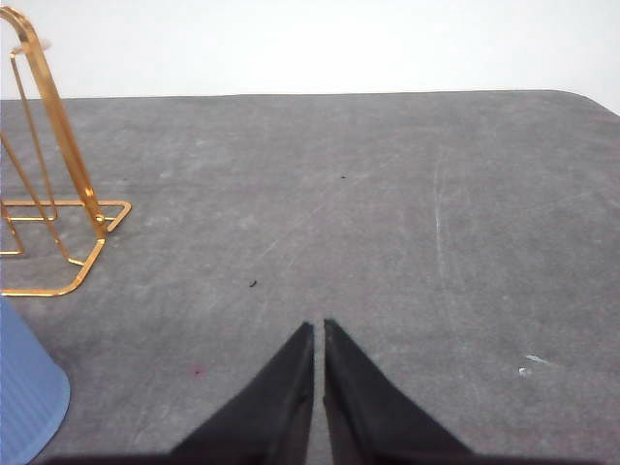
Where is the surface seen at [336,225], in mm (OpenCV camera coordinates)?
(16, -5, 373)

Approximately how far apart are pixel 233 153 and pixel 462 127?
11.32 inches

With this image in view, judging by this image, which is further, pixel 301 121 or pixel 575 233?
pixel 301 121

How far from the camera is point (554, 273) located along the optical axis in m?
0.315

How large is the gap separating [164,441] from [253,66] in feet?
1.837

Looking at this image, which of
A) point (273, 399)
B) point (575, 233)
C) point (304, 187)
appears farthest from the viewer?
point (304, 187)

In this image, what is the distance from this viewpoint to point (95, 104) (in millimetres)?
656

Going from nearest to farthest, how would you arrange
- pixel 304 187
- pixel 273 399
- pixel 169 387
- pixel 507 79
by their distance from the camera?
pixel 273 399 → pixel 169 387 → pixel 304 187 → pixel 507 79

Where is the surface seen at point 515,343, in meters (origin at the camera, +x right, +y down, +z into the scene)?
(0.118, 0.067, 0.262)

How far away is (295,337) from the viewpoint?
114 mm

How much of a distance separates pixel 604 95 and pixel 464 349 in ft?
1.955

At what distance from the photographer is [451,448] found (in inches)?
2.67

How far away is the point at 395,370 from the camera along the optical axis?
24.8cm

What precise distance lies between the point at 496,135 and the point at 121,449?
0.498m

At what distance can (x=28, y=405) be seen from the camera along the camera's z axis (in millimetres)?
207

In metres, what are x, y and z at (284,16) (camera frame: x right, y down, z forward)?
(-0.047, -0.299, 0.615)

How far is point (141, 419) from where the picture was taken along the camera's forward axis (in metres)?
0.225

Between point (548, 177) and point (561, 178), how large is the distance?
0.011 metres

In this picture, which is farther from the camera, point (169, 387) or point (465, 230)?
point (465, 230)

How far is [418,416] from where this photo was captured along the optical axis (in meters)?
0.077

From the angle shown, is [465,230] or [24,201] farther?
[24,201]

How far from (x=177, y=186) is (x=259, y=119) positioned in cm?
19.9

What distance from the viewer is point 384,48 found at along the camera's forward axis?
2.083 feet
